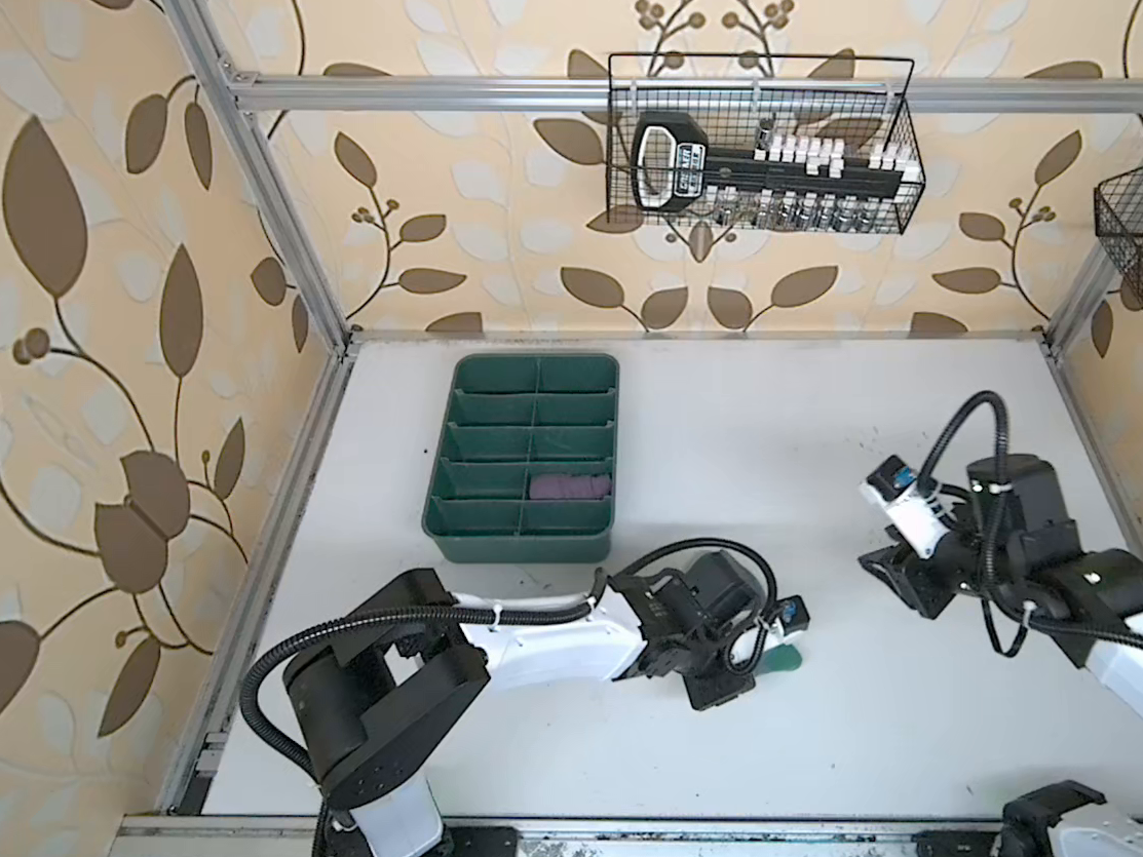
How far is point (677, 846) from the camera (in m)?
0.78
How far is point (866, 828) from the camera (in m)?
0.78
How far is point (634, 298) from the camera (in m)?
1.21
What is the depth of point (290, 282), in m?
1.14
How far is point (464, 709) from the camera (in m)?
0.47
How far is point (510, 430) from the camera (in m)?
1.03
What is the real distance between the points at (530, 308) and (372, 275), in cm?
24.8
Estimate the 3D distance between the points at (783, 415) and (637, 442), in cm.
22.5
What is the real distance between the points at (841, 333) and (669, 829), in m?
0.79
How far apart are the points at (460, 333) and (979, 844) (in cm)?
99.3
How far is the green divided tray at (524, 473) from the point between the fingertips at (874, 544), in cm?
44.5
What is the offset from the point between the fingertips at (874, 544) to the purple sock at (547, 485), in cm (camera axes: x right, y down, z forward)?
-37.1, -4.5, 18.1
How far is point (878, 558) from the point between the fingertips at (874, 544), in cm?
8.3
